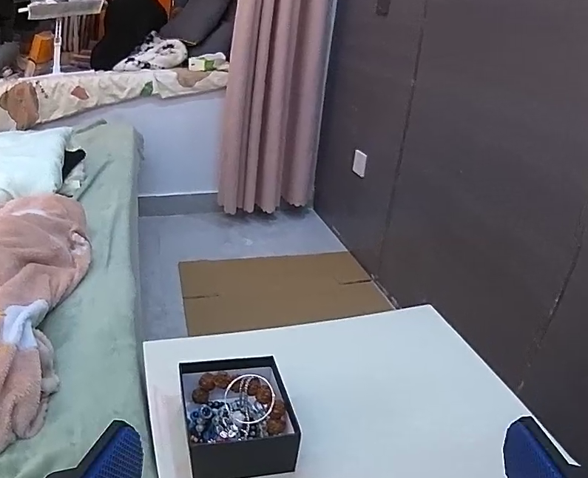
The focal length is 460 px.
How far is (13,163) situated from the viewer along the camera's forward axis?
920mm

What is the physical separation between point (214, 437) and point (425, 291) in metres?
1.032

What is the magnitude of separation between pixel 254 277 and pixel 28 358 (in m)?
1.184

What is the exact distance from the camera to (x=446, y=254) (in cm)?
123.6

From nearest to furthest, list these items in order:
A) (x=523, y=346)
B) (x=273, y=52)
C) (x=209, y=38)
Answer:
(x=523, y=346), (x=273, y=52), (x=209, y=38)

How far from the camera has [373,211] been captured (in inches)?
64.36

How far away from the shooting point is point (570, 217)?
80.9 cm

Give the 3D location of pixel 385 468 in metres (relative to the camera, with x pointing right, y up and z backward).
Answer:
(0.094, -0.235, -0.419)

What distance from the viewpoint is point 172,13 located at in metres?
2.446

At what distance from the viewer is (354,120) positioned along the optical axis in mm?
1760

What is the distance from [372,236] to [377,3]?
2.921 feet

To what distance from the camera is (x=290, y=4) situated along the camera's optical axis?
65.34 inches

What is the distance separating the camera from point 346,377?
547 mm

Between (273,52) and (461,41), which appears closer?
(461,41)

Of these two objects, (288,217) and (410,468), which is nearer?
(410,468)

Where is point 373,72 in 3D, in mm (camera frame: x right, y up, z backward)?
(284, 623, -1598)

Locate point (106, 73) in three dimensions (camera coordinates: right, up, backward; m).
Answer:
(-0.805, 0.727, -1.752)

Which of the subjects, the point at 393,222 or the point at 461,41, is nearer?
the point at 461,41

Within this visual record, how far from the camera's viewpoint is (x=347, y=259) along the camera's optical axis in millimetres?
1803

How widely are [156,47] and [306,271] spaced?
4.173 feet

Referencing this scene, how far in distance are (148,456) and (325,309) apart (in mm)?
1086

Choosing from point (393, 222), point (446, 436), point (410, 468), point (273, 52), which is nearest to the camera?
point (410, 468)

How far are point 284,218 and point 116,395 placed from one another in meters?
1.661
